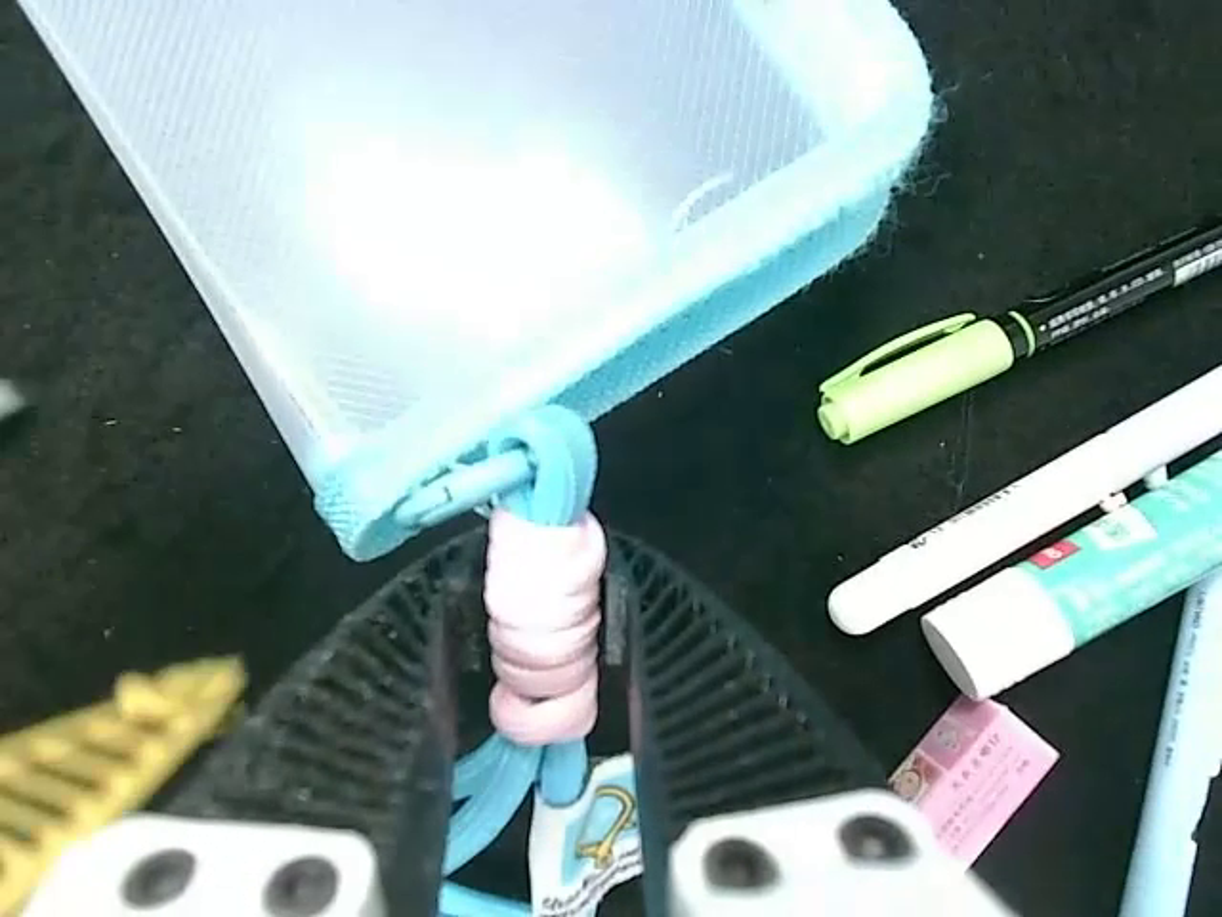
**Would the white pen @ x=1093, y=476 need a longer hook than the pink coiled strap @ x=545, y=568 to pull it in to the camera?**
Yes.

**Tap the pink coiled strap @ x=545, y=568 on its left side, camera view. Does the pink coiled strap @ x=545, y=568 end up closer or farther, relative to the white pen @ x=1093, y=476?**
Closer.

**Is the horizontal gap from the white pen @ x=1093, y=476 to the right edge bigger than half the image width?**
No.

**With one ping from a sonar on the camera, would it pick up the echo off the pink coiled strap @ x=545, y=568 after the one off the white pen @ x=1093, y=476?**
No.

